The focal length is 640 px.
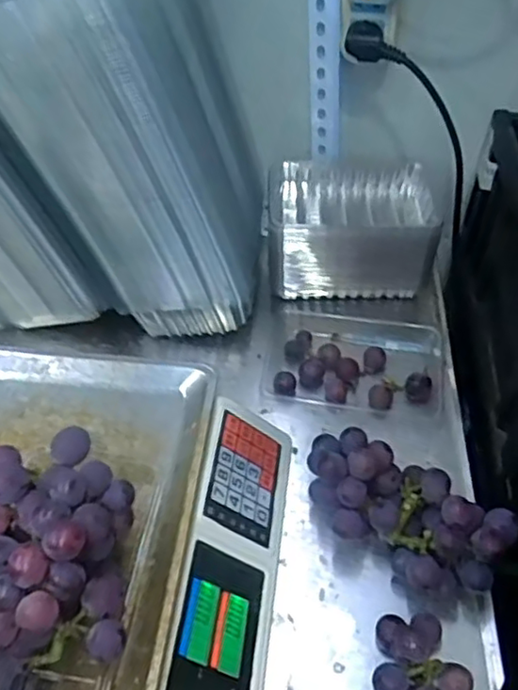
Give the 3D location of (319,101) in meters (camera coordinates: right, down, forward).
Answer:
(0.070, -0.283, 0.717)

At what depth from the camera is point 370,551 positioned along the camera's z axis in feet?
1.961

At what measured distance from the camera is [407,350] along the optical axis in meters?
0.719

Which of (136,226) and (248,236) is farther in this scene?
(248,236)

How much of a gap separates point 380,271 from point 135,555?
40.7 cm

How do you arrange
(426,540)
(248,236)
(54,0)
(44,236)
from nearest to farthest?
(54,0), (426,540), (44,236), (248,236)

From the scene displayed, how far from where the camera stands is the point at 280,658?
0.537 meters

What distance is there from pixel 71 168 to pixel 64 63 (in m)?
0.101

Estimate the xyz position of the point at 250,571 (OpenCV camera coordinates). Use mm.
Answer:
(-8, 189, 549)

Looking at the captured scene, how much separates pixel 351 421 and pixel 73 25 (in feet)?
1.498

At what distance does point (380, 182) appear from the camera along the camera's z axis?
76.0 cm

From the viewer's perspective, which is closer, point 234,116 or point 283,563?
point 283,563

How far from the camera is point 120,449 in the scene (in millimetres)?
548

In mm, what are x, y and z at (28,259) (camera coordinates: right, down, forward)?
(-239, -89, 651)

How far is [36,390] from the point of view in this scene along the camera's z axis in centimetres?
58.6

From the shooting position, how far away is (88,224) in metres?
0.602

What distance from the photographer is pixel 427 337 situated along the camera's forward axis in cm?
72.8

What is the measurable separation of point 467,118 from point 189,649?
61.9cm

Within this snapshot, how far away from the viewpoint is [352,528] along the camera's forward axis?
552 millimetres

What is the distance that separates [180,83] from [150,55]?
63 mm

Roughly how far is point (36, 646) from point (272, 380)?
1.216 ft

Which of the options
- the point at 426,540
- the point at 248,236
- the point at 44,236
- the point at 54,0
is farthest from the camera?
the point at 248,236

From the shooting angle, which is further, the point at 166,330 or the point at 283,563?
the point at 166,330
